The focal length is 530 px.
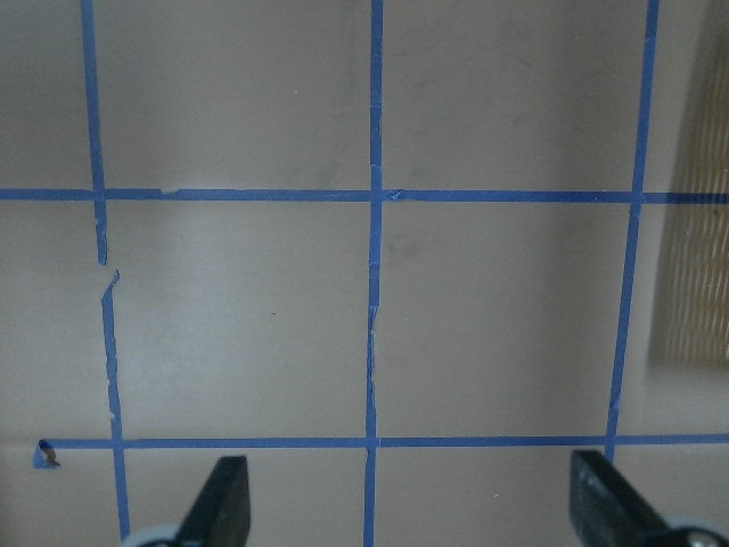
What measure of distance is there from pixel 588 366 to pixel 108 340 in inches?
17.92

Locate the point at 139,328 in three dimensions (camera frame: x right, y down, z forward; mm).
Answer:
(-215, 54, 488)

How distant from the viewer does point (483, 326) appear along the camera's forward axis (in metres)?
0.50

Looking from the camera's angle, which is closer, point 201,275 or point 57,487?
point 201,275

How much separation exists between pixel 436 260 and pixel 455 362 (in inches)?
4.00

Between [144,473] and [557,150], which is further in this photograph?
[144,473]

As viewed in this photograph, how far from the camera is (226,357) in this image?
496mm

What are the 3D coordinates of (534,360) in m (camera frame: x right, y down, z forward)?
(0.157, 0.087, 0.506)

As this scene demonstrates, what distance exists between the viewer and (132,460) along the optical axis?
512 mm

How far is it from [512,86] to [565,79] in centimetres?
4.7

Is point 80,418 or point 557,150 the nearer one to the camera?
point 557,150

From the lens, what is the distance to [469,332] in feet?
1.64

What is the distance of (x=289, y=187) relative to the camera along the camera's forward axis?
1.538 ft

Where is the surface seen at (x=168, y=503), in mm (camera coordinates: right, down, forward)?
(-202, 232, 523)

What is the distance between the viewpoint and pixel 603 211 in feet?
1.58

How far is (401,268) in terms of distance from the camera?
0.49 meters

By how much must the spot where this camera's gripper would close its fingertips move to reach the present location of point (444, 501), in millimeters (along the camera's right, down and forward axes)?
(63, 174, 372)

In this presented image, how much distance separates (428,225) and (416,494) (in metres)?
0.27

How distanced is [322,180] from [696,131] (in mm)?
338

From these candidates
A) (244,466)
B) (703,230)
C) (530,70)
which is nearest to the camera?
(244,466)

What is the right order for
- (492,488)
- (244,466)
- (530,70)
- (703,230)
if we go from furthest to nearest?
(492,488)
(703,230)
(530,70)
(244,466)

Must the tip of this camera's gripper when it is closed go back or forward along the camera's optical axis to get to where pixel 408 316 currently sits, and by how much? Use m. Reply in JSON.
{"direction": "forward", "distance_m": 0.335}

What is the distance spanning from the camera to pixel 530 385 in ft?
1.68

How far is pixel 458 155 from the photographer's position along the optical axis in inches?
18.45

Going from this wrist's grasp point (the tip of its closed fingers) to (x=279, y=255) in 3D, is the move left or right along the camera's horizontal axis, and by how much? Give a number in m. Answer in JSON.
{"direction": "left", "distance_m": 0.094}

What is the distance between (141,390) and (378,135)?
0.33 meters

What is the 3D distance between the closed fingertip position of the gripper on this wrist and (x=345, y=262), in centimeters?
33.2
